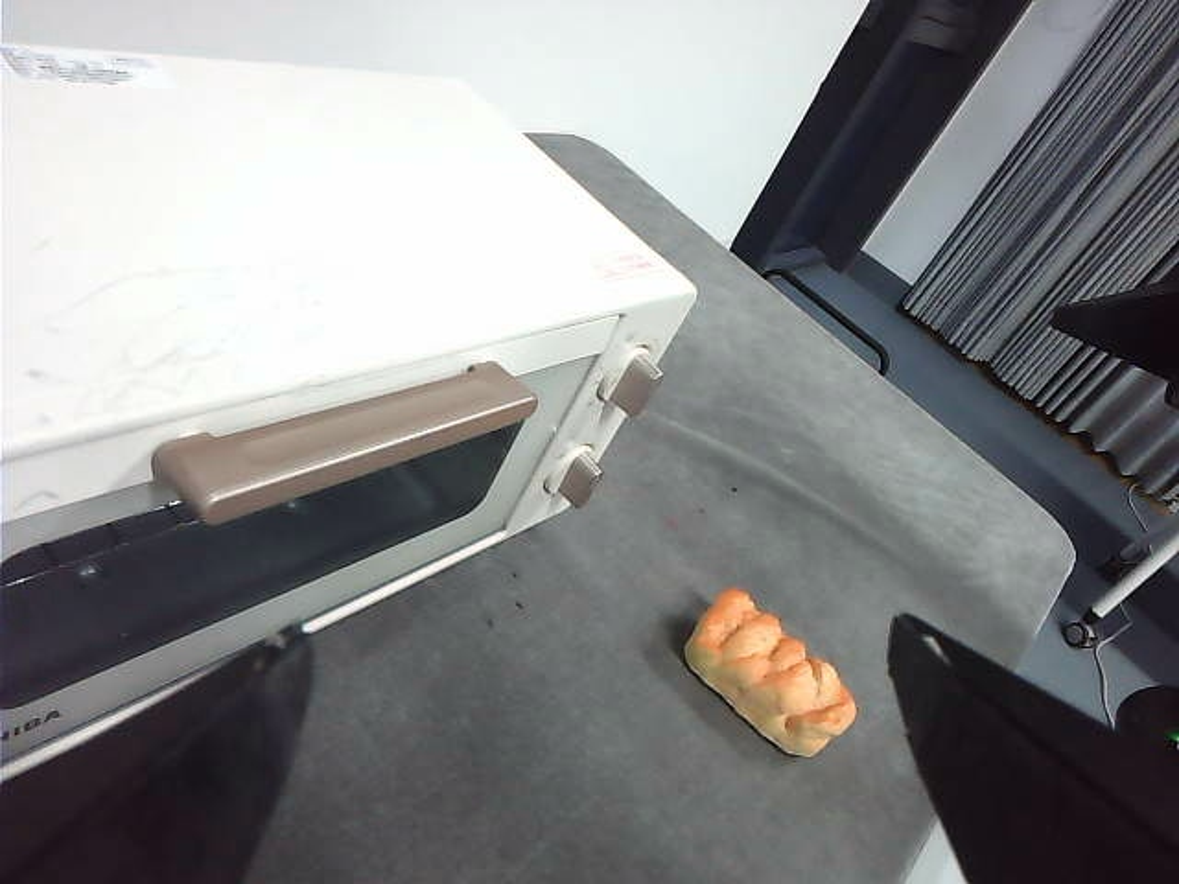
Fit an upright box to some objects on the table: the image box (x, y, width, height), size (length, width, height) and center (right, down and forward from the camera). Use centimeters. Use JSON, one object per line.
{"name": "bread loaf", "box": [685, 587, 172, 170], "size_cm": [10.1, 4.4, 5.0], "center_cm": [10.2, 14.4, 50.3]}

